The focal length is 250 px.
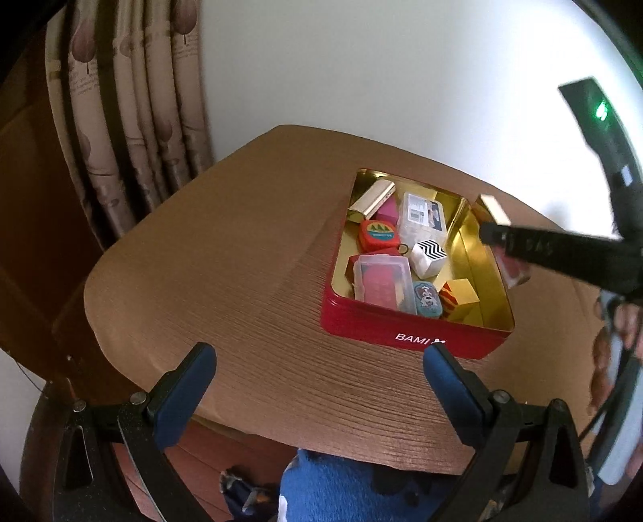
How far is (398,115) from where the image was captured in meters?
0.479

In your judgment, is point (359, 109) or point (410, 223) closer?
point (410, 223)

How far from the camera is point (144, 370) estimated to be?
0.186m

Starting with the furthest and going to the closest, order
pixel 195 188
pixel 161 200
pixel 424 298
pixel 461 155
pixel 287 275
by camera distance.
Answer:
pixel 161 200 → pixel 461 155 → pixel 195 188 → pixel 287 275 → pixel 424 298

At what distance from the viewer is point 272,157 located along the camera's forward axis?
0.471 m

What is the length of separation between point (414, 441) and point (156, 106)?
86.2cm

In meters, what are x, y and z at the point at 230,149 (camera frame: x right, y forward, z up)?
(-0.290, 0.697, 0.392)

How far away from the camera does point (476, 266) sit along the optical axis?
27.6cm

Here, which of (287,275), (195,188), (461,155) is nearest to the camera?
(287,275)

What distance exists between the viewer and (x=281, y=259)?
0.974ft

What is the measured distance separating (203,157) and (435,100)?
2.300ft

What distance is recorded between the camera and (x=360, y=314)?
7.30 inches

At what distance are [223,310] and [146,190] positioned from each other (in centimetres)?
58.0

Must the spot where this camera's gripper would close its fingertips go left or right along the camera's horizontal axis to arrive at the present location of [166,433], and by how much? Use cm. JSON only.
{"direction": "left", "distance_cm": 4.9}

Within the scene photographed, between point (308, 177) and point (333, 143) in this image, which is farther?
point (333, 143)

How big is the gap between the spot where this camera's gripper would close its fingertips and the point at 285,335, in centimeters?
11.3

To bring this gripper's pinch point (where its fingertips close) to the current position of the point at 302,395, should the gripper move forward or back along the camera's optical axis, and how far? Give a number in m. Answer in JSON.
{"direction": "forward", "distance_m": 0.068}

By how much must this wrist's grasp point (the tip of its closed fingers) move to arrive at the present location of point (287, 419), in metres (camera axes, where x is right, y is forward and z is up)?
(-0.028, 0.052, -0.091)

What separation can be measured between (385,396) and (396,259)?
13.4 centimetres

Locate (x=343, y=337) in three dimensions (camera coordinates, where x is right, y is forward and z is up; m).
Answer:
(0.022, 0.234, -0.065)

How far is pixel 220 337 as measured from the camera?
224mm

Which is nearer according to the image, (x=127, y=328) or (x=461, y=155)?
(x=127, y=328)

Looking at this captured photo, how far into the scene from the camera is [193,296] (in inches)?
9.80

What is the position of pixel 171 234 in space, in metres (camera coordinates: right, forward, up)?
(-0.211, 0.305, 0.052)

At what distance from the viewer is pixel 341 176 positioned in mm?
438

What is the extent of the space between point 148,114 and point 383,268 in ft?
2.332

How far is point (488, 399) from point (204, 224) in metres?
0.361
